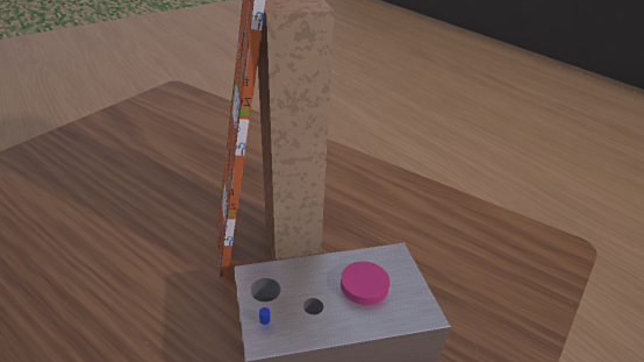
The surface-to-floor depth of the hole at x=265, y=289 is 0.019 m.
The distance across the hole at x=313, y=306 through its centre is 0.012 m.
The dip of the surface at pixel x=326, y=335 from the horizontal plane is 0 degrees.
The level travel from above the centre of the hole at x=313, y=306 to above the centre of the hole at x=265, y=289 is 0.031 m.
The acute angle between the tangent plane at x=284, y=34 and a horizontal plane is 90 degrees.
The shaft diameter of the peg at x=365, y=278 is 0.029 m.
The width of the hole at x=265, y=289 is 0.018 m.
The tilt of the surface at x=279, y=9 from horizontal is 2 degrees.
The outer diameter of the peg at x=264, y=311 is 0.006 m.
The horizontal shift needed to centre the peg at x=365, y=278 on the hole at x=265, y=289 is 0.060 m.
